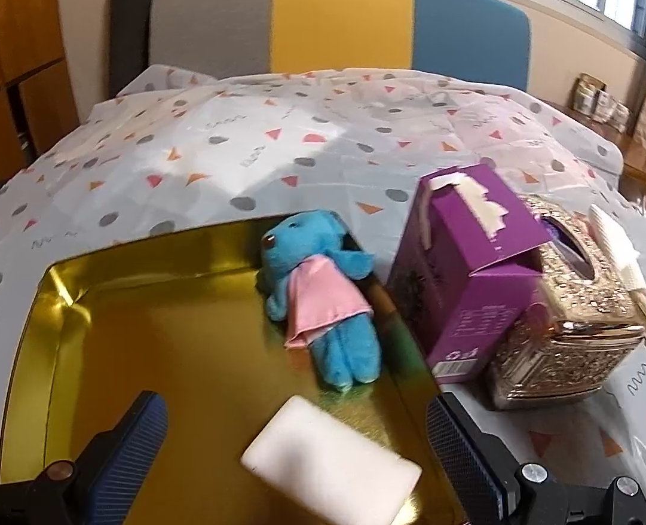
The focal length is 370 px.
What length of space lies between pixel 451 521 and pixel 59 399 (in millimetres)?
306

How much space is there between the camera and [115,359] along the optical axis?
26.0 cm

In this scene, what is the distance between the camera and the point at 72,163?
0.55m

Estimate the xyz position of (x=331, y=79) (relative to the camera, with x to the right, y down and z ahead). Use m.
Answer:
(0.031, -0.489, 0.893)

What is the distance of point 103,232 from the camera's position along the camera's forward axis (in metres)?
0.39

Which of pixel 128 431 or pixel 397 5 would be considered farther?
pixel 397 5

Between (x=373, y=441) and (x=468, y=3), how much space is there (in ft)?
3.72

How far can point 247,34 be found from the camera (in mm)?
871

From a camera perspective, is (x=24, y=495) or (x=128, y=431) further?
(x=128, y=431)

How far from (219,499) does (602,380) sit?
0.32 meters

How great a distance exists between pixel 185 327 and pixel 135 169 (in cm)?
32.2

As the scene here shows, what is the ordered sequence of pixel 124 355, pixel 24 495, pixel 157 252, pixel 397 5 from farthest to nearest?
1. pixel 397 5
2. pixel 157 252
3. pixel 124 355
4. pixel 24 495

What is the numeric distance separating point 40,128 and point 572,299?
1501mm

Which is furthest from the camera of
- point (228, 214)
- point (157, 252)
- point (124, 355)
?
point (228, 214)

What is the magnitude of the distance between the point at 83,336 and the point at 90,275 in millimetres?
61

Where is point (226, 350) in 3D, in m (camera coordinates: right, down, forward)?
(-0.076, 0.069, 0.276)

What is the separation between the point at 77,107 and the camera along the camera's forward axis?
1208mm

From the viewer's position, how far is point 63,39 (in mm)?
998

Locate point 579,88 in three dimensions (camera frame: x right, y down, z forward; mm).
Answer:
(1052, -723, 1097)

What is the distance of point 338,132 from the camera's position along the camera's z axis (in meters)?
0.62

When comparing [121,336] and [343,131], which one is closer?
[121,336]

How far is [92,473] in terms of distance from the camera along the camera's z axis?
0.06 metres

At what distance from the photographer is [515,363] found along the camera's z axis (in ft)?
0.75
